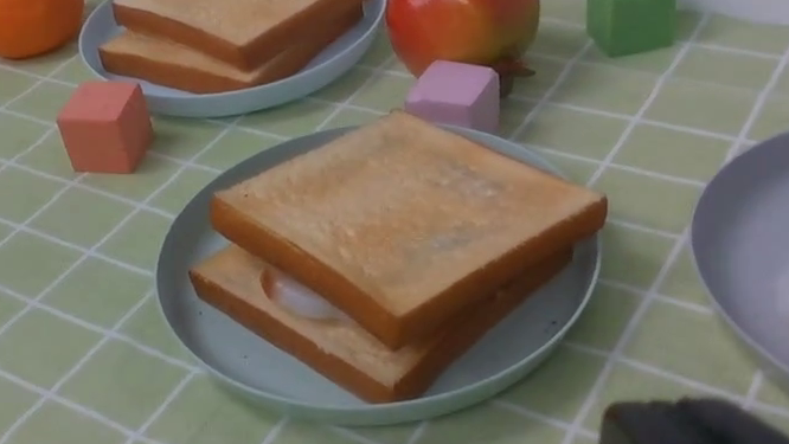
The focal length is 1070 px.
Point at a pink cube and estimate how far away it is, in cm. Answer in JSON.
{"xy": [455, 92], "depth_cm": 51.5}
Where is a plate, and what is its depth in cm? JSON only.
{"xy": [255, 371], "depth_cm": 43.6}
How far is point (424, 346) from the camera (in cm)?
40.5
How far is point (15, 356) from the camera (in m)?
0.47
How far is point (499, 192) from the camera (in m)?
0.44
